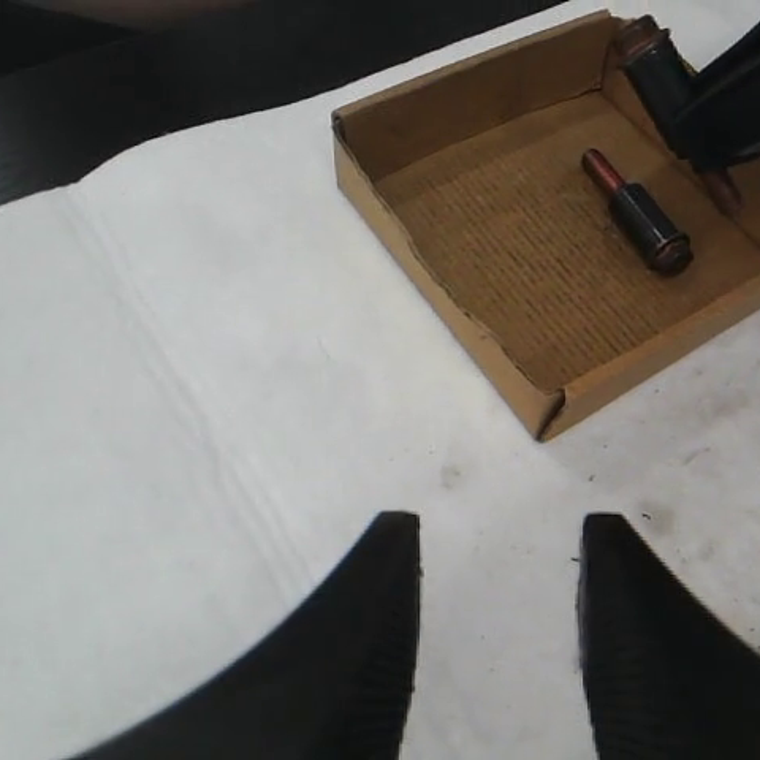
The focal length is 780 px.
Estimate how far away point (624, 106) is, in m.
0.391
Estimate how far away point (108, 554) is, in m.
0.250
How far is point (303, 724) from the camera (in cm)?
6.5
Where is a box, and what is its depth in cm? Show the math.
Pixel: (459, 162)
Edges: (481, 56), (704, 342)
Size in the image = √((704 - 481)² + (342 - 56)²) = 363 px
True size ≈ 15.5 cm
Distance from the camera = focal length · true size / size in the image = 780 · 15.5 / 363 = 33.3 cm
